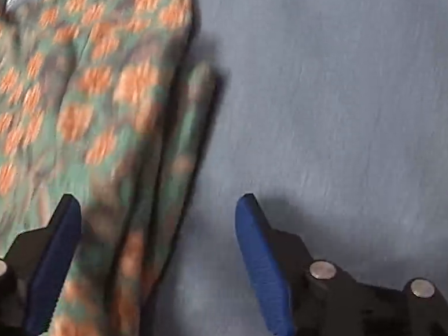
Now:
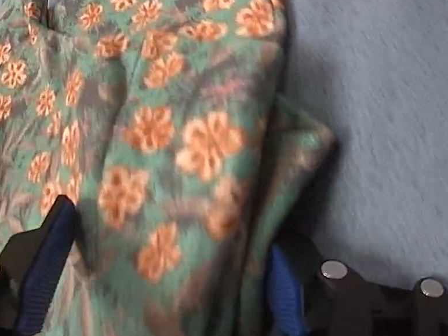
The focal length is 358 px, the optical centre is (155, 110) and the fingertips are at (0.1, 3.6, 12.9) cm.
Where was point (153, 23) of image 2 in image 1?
[98, 20]
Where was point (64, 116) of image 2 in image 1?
[26, 85]
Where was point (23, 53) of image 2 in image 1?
out of view
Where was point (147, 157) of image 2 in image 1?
[92, 98]
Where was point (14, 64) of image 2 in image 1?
out of view
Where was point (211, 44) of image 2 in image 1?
[139, 29]
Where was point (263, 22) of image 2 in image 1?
[175, 16]
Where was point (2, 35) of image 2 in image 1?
out of view
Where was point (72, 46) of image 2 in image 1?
[34, 36]
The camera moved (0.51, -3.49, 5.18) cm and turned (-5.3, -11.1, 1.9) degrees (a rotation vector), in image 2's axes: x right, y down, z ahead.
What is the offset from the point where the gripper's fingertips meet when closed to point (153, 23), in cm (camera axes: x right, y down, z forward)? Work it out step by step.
Same point in image 1: (98, 20)
Lens distortion: small
Without the rotation = (98, 20) rotated by (5.3, 11.1, -1.9) degrees = (164, -14)
Disparity in y = -14 - 23 = -37 px
Pixels from centre = -14 - 110 = -124 px
Depth = (focal length * move down - pixels from centre * move ahead) / disparity = (358 * (-3.49) - (-124) * 5.18) / (-37) = (-1249.42 - (-642.32)) / (-37) = -607.1 / (-37) = 16.4 cm
Right of the camera = (x - centre x) * depth / focal length = (153 - 155) * 16.4 / 358 = -0.1 cm
Down from the camera = (y - centre y) * depth / focal length = (23 - 110) * 16.4 / 358 = -4.0 cm
Offset = (right, down, depth) - fingertips = (-0.1, -4.0, 16.4) - (0.1, 3.6, 12.9) = (-0.2, -7.6, 3.5) cm
If I closed now, would that point be between the fingertips? no
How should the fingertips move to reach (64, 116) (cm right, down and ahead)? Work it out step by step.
Same point in image 1: (26, 85)
Lens distortion: small
Without the rotation = (26, 85) rotated by (5.3, 11.1, -1.9) degrees = (98, 56)
Disparity in y = 56 - 116 = -60 px
Pixels from centre = 56 - 110 = -54 px
Depth = (focal length * move down - pixels from centre * move ahead) / disparity = (358 * (-3.49) - (-54) * 5.18) / (-60) = (-1249.42 - (-279.72)) / (-60) = -969.7 / (-60) = 16.2 cm
Right of the camera = (x - centre x) * depth / focal length = (64 - 155) * 16.2 / 358 = -4.1 cm
Down from the camera = (y - centre y) * depth / focal length = (116 - 110) * 16.2 / 358 = 0.3 cm
Offset = (right, down, depth) - fingertips = (-4.1, 0.3, 16.2) - (0.1, 3.6, 12.9) = (-4.2, -3.3, 3.3) cm
If I closed now, would that point be between the fingertips? no
